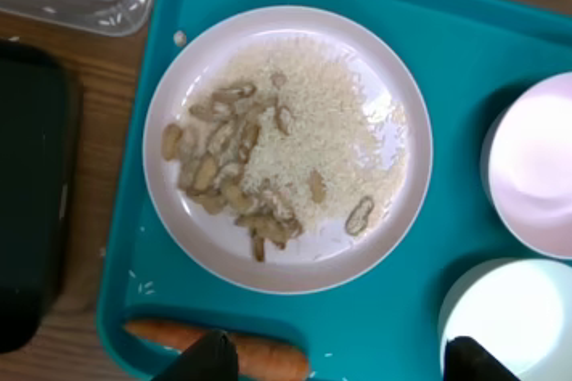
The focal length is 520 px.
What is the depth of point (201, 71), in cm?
34.0
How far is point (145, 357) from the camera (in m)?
0.36
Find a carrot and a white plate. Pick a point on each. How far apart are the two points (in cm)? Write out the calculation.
Carrot: at (270, 359), depth: about 34.8 cm
White plate: at (328, 258), depth: about 36.3 cm
Gap in the image plane: about 7.6 cm
Depth gap = 36.3 - 34.8 = 1.5 cm
Total distance = sqrt(gap in the image plane^2 + depth gap^2) = sqrt(7.6^2 + 1.5^2) = 7.7 cm
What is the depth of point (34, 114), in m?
0.34
